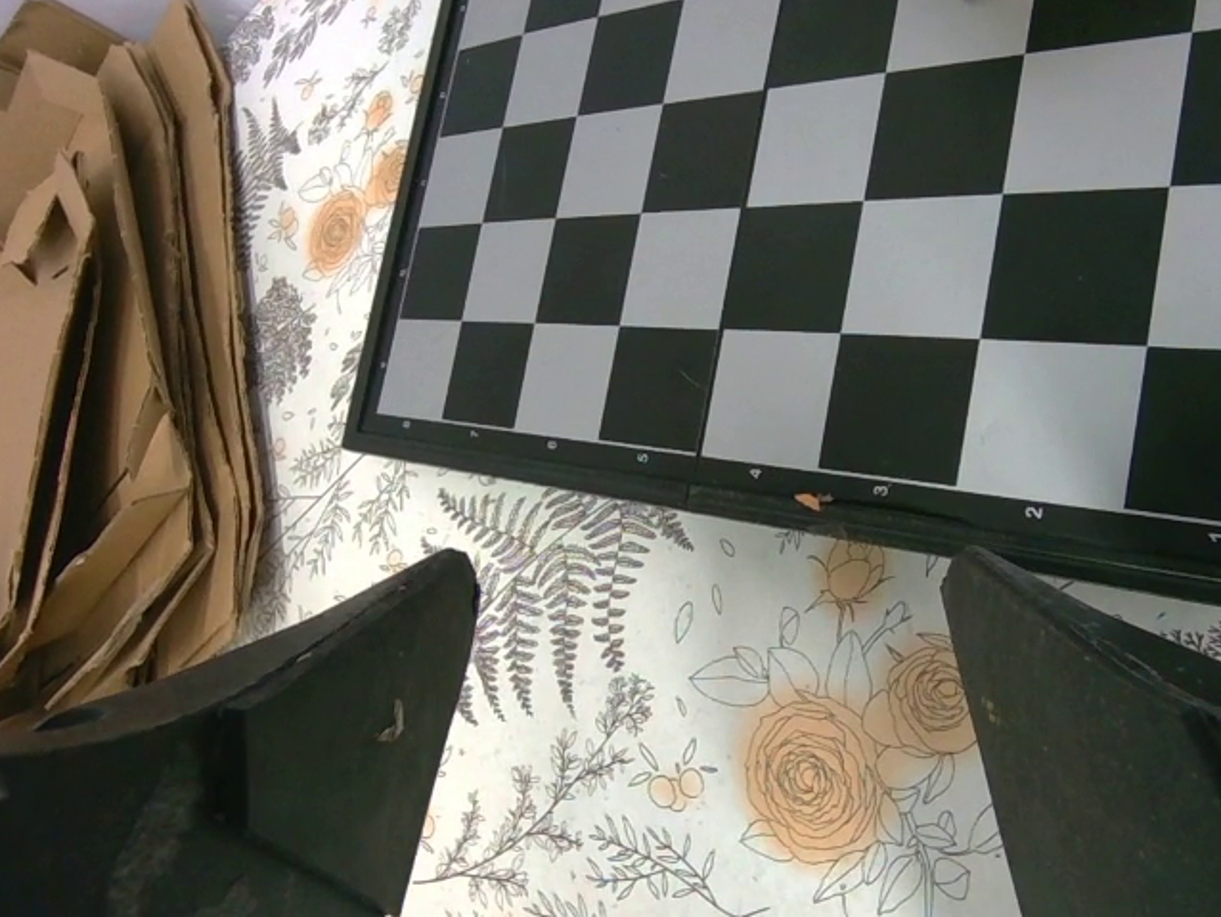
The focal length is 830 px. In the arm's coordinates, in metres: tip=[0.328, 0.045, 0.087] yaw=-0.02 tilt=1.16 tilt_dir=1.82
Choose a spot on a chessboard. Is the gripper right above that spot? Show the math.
Chessboard: pixel (984, 270)
Spot straight below the gripper: (876, 591)
Offset right in the image ≈ 0.039 m
Offset up in the image ≈ 0.074 m
Image right, in the arm's axes = (cos(yaw), sin(yaw)) = (cos(-0.02), sin(-0.02)) = (1.000, -0.020)
Image up, in the arm's axes = (-sin(yaw), cos(yaw)) = (0.020, 1.000)
Move = offset right × image right + offset up × image up = 0.039 × (1.000, -0.020) + 0.074 × (0.020, 1.000) = (0.040, 0.073) m
Target = tip + move = (0.328, 0.045) + (0.040, 0.073) = (0.368, 0.118) m
Length of the move = √(0.040² + 0.073²) = 0.083 m
Lined up (within 0.02 m)? 0.083 ≥ 0.02, so no
